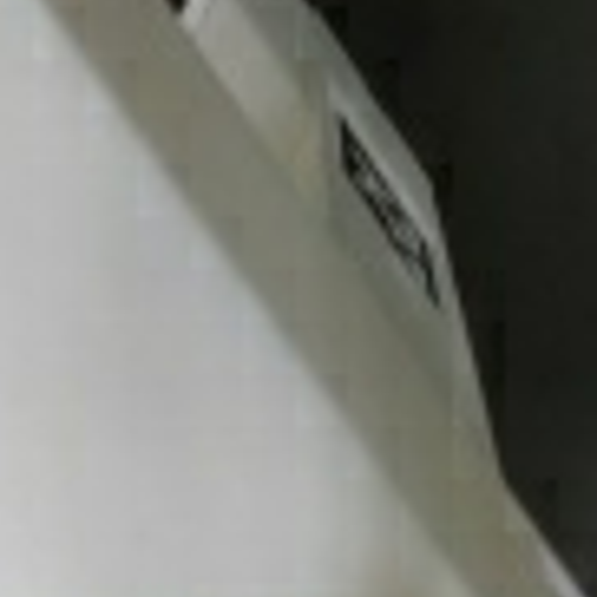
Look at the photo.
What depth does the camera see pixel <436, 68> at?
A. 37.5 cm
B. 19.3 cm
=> B.
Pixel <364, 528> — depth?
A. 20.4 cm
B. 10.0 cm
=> B.
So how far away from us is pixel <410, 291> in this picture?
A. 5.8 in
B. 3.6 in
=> A.
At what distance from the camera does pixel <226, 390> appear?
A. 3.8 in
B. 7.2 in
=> A.
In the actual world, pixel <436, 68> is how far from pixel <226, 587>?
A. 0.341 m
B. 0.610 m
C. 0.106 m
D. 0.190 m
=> C.
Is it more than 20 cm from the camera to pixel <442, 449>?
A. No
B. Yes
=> A.
